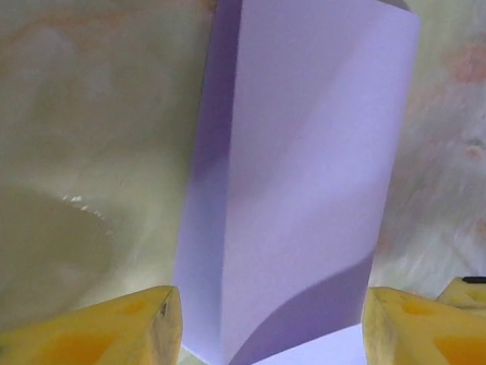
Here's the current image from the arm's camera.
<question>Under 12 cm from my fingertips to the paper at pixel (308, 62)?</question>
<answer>yes</answer>
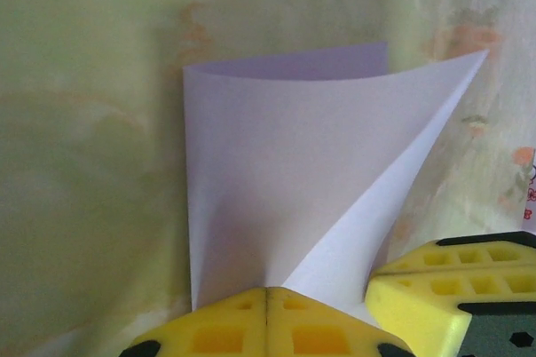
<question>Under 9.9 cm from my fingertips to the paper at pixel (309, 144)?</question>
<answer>yes</answer>
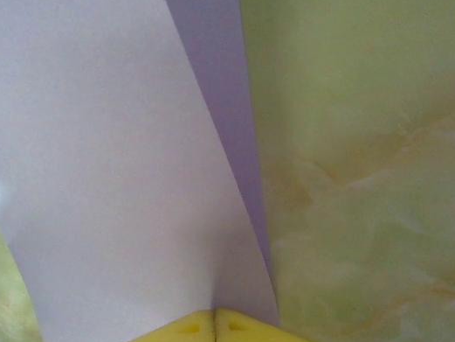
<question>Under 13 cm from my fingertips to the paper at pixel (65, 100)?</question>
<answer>yes</answer>
